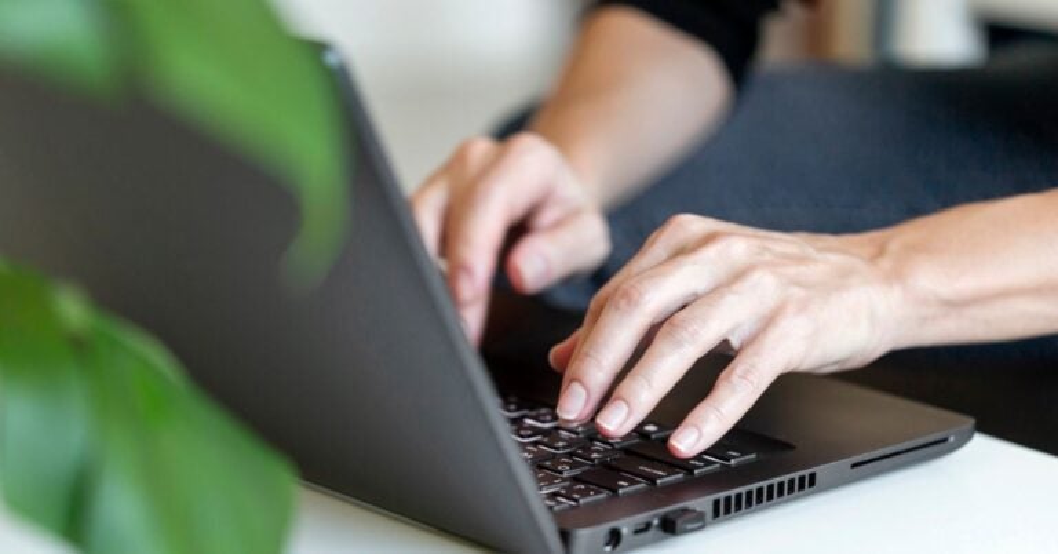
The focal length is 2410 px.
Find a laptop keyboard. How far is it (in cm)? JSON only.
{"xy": [610, 458], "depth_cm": 112.9}
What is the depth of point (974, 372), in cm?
139.4
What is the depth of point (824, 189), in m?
1.606
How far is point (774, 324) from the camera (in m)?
1.192
